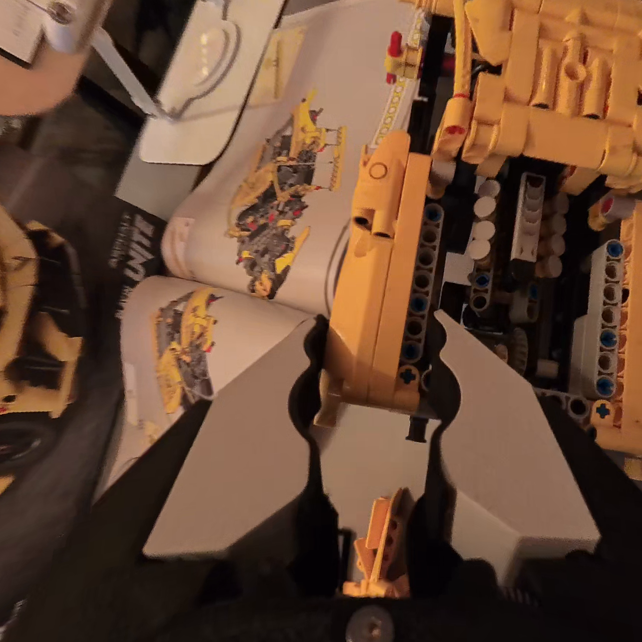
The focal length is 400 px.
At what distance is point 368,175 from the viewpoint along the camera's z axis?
13.7 centimetres

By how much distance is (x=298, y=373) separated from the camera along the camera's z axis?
0.335 ft

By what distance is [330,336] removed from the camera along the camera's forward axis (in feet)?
0.422

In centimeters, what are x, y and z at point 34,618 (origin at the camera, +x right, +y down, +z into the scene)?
(-3.8, 4.0, 5.8)

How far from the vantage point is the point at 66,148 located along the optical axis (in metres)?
2.968

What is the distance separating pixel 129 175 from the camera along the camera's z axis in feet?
1.707

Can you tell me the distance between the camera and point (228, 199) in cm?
34.1

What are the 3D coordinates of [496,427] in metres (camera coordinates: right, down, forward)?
(0.037, 0.023, 0.079)

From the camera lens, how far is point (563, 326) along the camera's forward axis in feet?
0.451

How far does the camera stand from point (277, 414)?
0.089 meters

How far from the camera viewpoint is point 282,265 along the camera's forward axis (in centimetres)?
27.2

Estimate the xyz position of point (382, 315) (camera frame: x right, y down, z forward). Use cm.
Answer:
(2.0, -0.1, 12.5)
